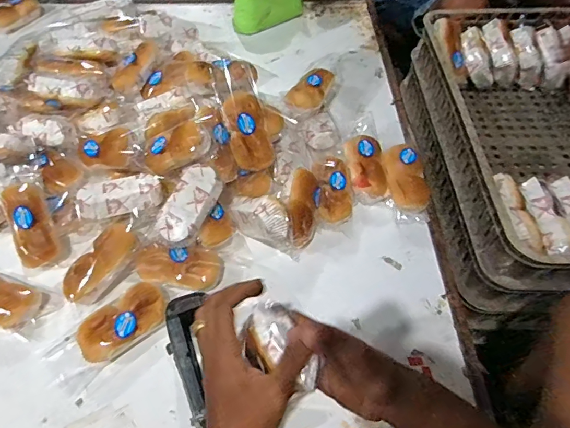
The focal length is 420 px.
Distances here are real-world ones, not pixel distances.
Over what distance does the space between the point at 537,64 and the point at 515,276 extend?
46.3cm

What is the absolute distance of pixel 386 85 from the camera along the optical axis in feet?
3.247

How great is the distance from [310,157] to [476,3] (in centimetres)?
49.8

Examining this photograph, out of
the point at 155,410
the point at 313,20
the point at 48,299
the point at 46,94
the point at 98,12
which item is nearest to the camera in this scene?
the point at 155,410

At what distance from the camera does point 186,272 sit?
653mm

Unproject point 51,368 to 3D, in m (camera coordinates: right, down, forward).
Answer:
(-0.355, 0.234, 0.598)

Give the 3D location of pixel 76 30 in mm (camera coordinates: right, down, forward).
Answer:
(-518, -453, 984)

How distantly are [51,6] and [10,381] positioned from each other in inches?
41.93

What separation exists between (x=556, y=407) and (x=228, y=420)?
0.362 m

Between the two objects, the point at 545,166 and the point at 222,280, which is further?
the point at 545,166

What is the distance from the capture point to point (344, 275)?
71.3 cm

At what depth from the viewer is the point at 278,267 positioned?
0.709m

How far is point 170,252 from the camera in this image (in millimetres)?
658

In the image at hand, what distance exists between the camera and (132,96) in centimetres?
87.8

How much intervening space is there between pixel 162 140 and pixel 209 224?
168 mm

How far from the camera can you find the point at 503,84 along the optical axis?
0.870 meters

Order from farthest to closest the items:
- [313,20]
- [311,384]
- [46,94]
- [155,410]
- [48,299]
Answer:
1. [313,20]
2. [46,94]
3. [48,299]
4. [155,410]
5. [311,384]

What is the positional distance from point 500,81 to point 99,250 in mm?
823

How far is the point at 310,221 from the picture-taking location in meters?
0.717

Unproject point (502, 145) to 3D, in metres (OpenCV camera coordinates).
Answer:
(0.394, -0.125, 0.804)

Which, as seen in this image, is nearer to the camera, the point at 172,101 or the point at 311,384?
the point at 311,384

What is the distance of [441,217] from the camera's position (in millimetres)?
794

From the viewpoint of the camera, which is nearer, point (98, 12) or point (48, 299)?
point (48, 299)
